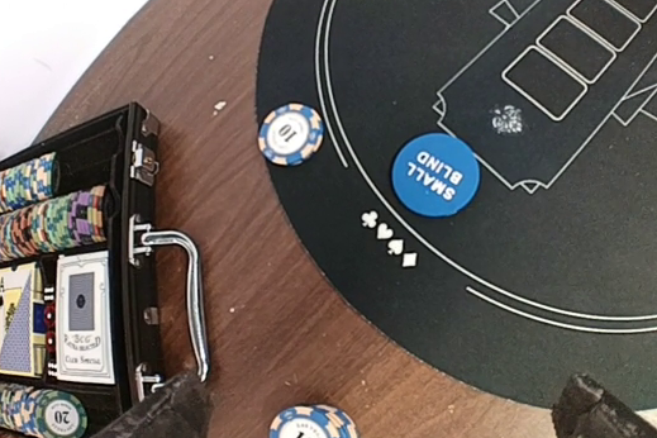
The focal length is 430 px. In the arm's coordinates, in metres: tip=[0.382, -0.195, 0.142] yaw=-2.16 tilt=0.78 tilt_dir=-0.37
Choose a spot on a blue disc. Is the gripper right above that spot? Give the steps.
Blue disc: at (434, 176)
Going straight down, the gripper lands at: (431, 362)
Offset right in the image: about 0.004 m
Offset up in the image: about 0.102 m
Image right, in the arm's axes = (cos(yaw), sin(yaw)) = (cos(-2.16), sin(-2.16)) = (-0.556, -0.831)
Image up, in the arm's axes = (-sin(yaw), cos(yaw)) = (0.831, -0.556)
Move = offset right * image right + offset up * image up = 0.004 * (-0.556, -0.831) + 0.102 * (0.831, -0.556) = (0.083, -0.060) m
New position = tip + move = (0.382, -0.195) + (0.083, -0.060) = (0.465, -0.255) m
Length of the move = sqrt(0.083^2 + (-0.060)^2) = 0.102 m
Lined up (within 0.02 m)? 0.102 >= 0.02, so no
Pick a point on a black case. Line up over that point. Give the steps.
Black case: at (91, 161)
Going straight down, the gripper lands at: (431, 362)
Offset right in the image: about -0.261 m
Offset up in the image: about 0.130 m
Image right, in the arm's axes = (cos(yaw), sin(yaw)) = (cos(-2.16), sin(-2.16)) = (-0.556, -0.831)
Image up, in the arm's axes = (-sin(yaw), cos(yaw)) = (0.831, -0.556)
Move = offset right * image right + offset up * image up = -0.261 * (-0.556, -0.831) + 0.130 * (0.831, -0.556) = (0.253, 0.145) m
New position = tip + move = (0.382, -0.195) + (0.253, 0.145) = (0.635, -0.050) m
Length of the move = sqrt(0.253^2 + 0.145^2) = 0.292 m
Already lined up (within 0.02 m)? 0.292 >= 0.02, so no
